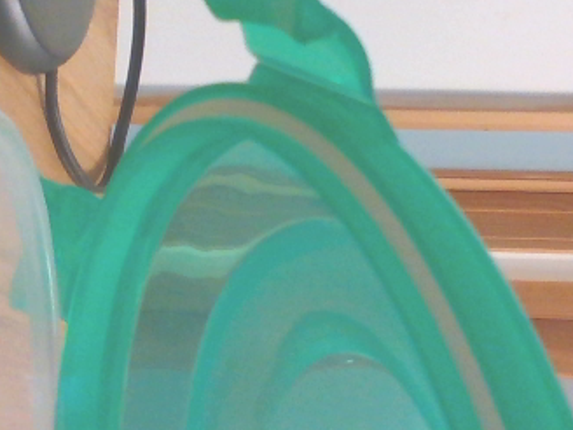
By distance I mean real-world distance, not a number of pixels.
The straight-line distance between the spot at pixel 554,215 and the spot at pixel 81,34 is 88.7 cm.
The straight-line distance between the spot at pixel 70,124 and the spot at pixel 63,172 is 2.4 cm.
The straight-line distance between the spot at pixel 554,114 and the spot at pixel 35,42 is 54.9 cm.
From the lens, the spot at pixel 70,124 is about 47.1 cm away.
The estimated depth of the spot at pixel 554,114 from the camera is 83.9 cm.
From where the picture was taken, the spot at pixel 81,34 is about 43.2 cm away.
